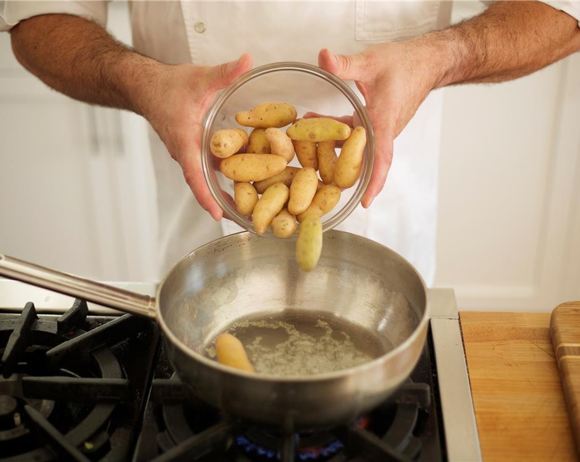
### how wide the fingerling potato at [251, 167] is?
29 millimetres.

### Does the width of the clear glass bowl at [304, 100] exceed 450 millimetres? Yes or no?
No.

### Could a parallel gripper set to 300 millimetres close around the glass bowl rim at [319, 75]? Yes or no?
Yes.

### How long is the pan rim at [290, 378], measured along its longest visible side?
215 millimetres.

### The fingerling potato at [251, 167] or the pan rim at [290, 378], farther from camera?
The fingerling potato.

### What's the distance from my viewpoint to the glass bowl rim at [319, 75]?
1007 millimetres.

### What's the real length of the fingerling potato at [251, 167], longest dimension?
70 millimetres.

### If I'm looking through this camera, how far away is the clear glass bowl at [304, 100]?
1247 millimetres.

